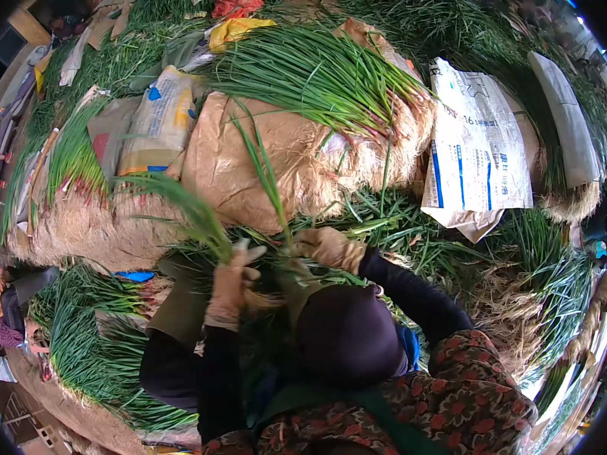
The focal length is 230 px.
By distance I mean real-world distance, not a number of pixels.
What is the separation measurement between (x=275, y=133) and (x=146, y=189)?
14.69 inches

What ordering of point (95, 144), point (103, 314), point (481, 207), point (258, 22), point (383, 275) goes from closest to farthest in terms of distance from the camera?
point (383, 275)
point (95, 144)
point (481, 207)
point (103, 314)
point (258, 22)

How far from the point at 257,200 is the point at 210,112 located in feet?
0.961

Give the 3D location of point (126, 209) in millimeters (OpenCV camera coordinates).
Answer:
(-485, -50, 503)

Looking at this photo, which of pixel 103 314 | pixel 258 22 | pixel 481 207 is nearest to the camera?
pixel 481 207

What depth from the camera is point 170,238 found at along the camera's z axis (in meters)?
0.594

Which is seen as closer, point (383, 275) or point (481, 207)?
point (383, 275)

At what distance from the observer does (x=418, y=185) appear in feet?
2.058

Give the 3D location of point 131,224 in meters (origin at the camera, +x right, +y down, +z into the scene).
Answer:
(-0.471, -0.009, 0.515)

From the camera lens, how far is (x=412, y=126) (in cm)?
49.2

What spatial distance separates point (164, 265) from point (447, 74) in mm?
1210

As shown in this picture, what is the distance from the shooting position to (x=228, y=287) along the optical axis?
1.223 feet

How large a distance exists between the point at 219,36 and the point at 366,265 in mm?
1147

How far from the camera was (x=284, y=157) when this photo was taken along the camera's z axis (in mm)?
544

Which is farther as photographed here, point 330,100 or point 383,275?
point 330,100

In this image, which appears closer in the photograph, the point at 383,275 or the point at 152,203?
the point at 383,275

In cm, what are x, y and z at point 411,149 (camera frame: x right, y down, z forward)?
(26.9, -19.4, 51.1)

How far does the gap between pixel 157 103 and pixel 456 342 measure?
2.938 feet

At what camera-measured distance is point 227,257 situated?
0.445 m

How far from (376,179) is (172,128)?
590 millimetres

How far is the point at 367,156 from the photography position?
21.56 inches

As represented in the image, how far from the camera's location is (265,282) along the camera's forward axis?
24.77 inches

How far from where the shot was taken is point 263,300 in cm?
43.1
